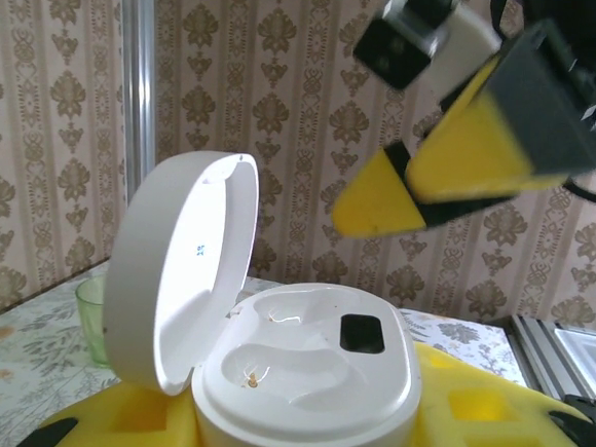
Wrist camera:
estimated depth of the spot at 531,133:
14.1 cm
distance camera to the spot at 17,59:
53.7 cm
the spot at 262,314 depth from viewpoint:
8.3 cm
the spot at 86,27 depth from viewpoint:
63.5 cm
distance from camera to the spot at 114,180:
75.9 cm
the spot at 11,200 distance from lens:
56.1 cm
